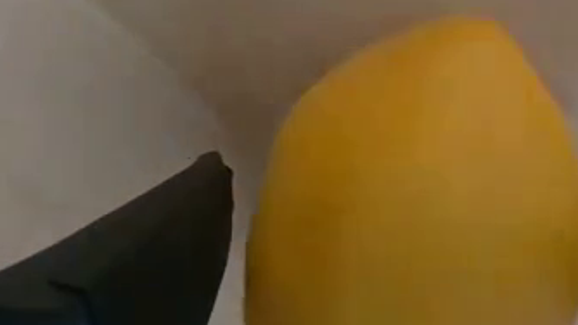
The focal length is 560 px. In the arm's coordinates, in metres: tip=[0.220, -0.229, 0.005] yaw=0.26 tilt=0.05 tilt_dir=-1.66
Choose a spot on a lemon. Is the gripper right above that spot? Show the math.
Lemon: at (419, 203)
Spot straight below the gripper: (414, 179)
Gap right in the picture ≈ -0.002 m
Gap up in the picture ≈ 0.016 m (measured parallel to the ground, though from here the point appears below the landing spot)
Picture right, in the arm's axes = (cos(yaw), sin(yaw)) = (cos(0.26), sin(0.26)) = (0.966, 0.257)
Picture up, in the arm's axes = (-sin(yaw), cos(yaw)) = (-0.257, 0.966)
Move = gap right × picture right + gap up × picture up = -0.002 × (0.966, 0.257) + 0.016 × (-0.257, 0.966) = (-0.006, 0.015) m
New position = tip + move = (0.220, -0.229) + (-0.006, 0.015) = (0.214, -0.214) m
Distance to move = √((-0.006)² + 0.015²) = 0.016 m
Lined up (within 0.02 m)? 0.016 < 0.02, so yes
